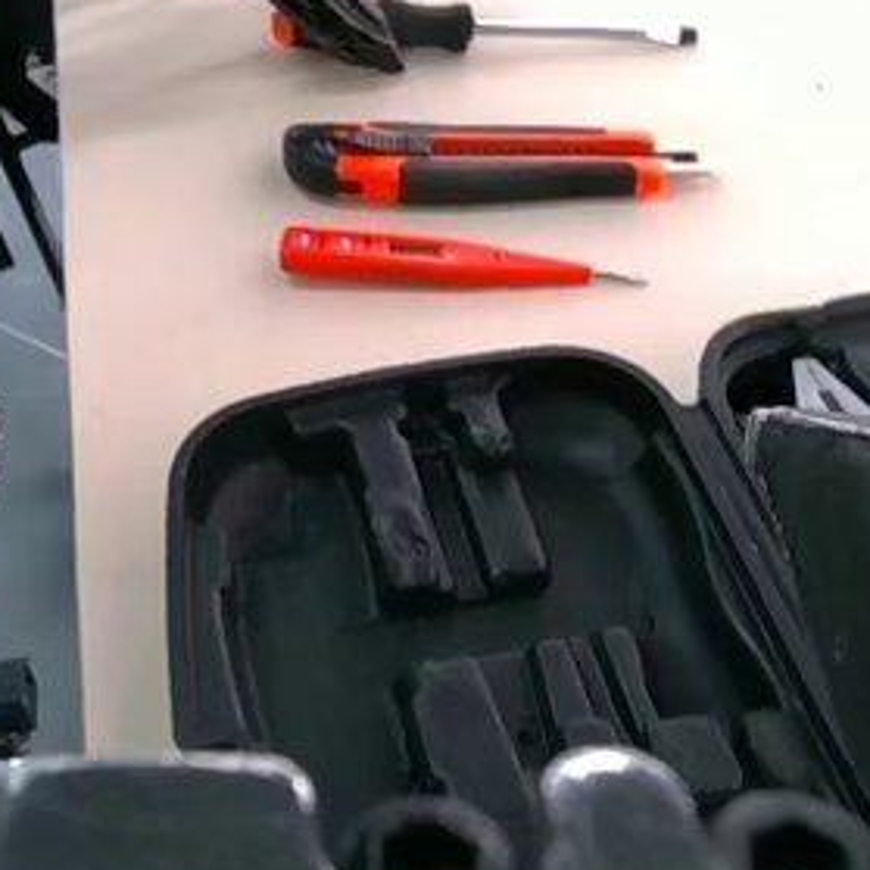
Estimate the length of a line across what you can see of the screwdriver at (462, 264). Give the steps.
Real size ≈ 12.0 cm
Edges: (282, 249), (639, 279)
Size in pixels = √((639 − 282)² + (279 − 249)²) = 358 px
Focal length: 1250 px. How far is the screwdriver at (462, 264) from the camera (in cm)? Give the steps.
Distance from the camera = focal length × real size / size in pixels = 1250 × 12.0 / 358 = 41.9 cm
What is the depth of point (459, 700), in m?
0.281
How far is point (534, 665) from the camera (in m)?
0.294
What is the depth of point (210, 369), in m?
0.401
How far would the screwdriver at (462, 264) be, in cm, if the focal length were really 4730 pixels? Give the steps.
Distance from the camera = focal length × real size / size in pixels = 4730 × 12.0 / 358 = 158.5 cm
